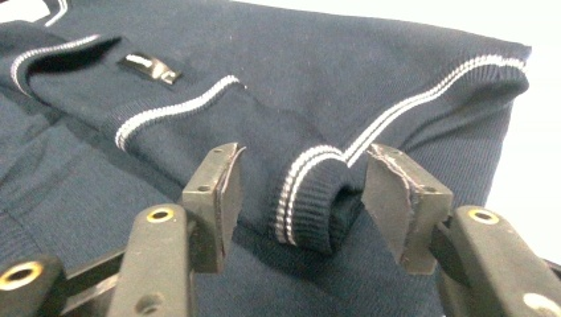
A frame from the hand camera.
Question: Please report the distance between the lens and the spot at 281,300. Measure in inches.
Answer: Estimated at 4.8 in.

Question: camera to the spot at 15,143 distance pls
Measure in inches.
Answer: It's roughly 7.5 in from the lens.

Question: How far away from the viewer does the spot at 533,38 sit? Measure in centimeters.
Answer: Close to 23.8 cm.

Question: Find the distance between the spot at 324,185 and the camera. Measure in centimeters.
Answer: Maybe 10.9 cm.

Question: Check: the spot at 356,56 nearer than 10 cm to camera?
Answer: no

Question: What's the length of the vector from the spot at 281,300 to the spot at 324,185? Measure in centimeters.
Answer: Close to 5.5 cm.

